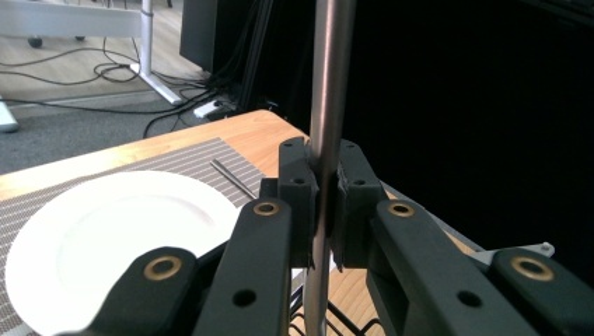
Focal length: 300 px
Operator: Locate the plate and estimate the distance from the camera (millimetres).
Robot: (105, 237), 323 mm
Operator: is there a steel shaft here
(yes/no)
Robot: Yes.
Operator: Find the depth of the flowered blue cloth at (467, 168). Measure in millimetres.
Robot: No flowered blue cloth in view, so I can't say.
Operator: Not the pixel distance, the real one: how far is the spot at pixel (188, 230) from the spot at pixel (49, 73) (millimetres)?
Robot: 1905 mm.
